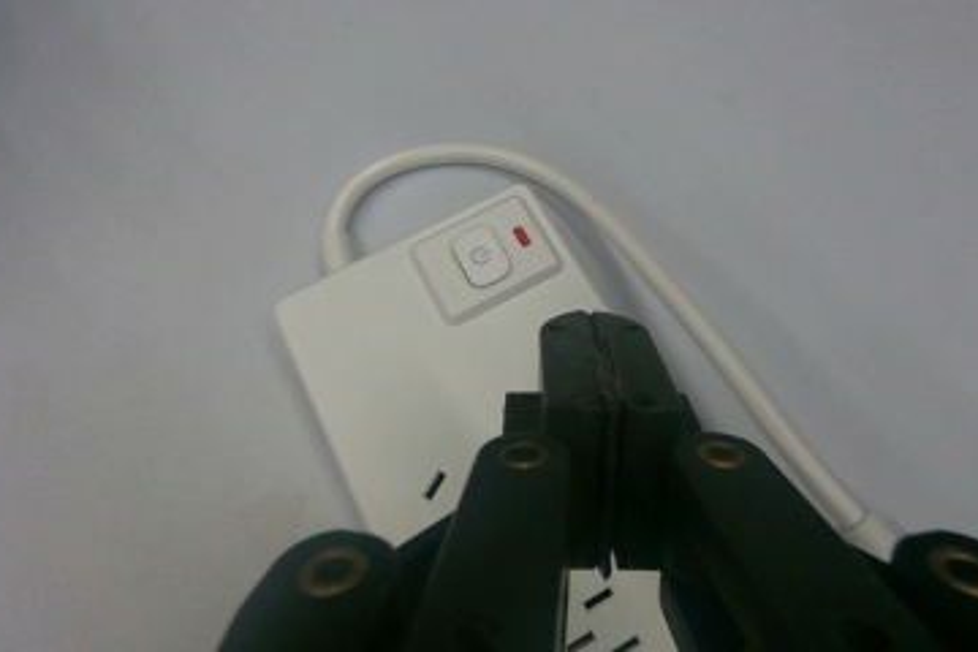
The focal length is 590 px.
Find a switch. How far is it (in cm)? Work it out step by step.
Location: (479, 251)
Endpoints: (463, 266), (501, 244)
Apparent size = √((501 - 463)² + (266 - 244)²) = 44 px
Real size ≈ 1.3 cm
Distance from the camera = focal length × real size / apparent size = 590 × 1.3 / 44 = 17.4 cm
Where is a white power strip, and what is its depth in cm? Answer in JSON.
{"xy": [411, 330], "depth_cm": 16.6}
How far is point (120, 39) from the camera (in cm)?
23.4
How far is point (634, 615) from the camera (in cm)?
14.3
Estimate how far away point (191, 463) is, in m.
0.179
